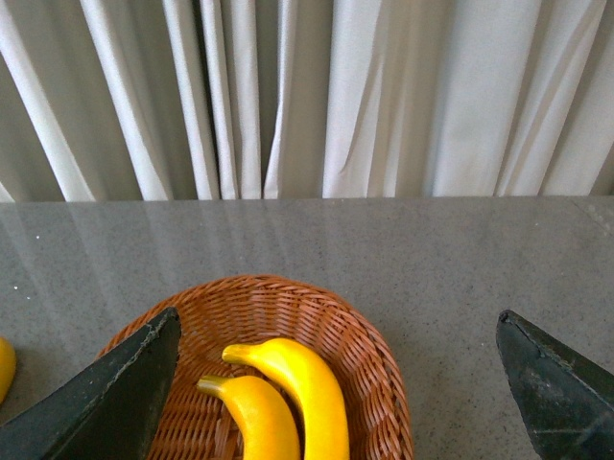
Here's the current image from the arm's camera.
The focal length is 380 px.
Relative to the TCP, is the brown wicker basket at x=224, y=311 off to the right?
no
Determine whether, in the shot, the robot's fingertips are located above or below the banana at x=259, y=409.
above
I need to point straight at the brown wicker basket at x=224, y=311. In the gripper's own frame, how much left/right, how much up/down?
left: 88mm / down: 181mm
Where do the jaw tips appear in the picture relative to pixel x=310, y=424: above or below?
above
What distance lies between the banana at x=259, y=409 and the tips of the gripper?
212mm
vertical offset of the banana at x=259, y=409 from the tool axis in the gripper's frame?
down: 181mm
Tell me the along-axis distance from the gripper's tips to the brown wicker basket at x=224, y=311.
207mm
